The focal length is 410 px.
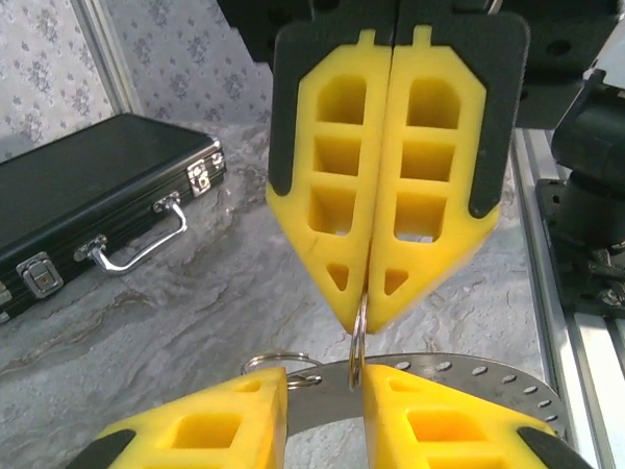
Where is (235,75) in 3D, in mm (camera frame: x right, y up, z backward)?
(-138, 287, -738)

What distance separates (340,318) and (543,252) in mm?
366

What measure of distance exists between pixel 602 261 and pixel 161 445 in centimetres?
40.6

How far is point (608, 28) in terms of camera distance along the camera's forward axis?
0.100 meters

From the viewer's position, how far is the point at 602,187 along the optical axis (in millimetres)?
336

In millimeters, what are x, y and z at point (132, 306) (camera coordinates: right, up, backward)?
(-166, -67, -377)

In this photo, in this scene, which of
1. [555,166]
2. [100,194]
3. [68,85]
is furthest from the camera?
[68,85]

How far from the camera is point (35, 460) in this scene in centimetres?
27.1

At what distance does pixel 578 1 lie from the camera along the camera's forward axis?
10.1 centimetres

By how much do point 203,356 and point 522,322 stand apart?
25.8 cm

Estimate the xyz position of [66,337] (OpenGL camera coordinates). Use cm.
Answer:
(-21.4, -8.9, -35.4)

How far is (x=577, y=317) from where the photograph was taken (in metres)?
0.327

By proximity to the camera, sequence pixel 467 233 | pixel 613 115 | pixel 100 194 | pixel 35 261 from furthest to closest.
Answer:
pixel 100 194 → pixel 35 261 → pixel 613 115 → pixel 467 233

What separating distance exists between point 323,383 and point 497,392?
48 millimetres

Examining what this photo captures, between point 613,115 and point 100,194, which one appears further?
point 100,194

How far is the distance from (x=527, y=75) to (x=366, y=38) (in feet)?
0.196

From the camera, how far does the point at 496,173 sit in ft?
0.269

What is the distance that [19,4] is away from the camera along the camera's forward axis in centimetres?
63.0

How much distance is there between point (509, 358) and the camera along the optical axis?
0.991 feet

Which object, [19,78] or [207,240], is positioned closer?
[207,240]

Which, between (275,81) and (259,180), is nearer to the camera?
(275,81)

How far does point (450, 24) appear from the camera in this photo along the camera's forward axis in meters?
0.082

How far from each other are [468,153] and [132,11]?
82.7 centimetres
